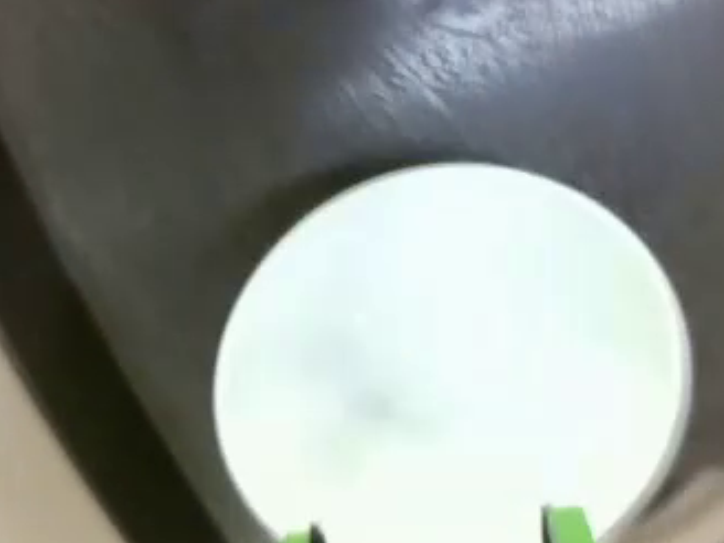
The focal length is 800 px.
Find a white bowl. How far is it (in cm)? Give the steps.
Position in the image: (453, 358)
Edge pixels: (246, 498), (653, 259)
Apparent size = √((653 − 246)² + (498 − 259)²) = 472 px
Real size ≈ 11.0 cm
Distance = focal length × real size / apparent size = 800 × 11.0 / 472 = 18.6 cm
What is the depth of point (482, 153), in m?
0.222
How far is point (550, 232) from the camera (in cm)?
17.6
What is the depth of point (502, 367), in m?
0.183
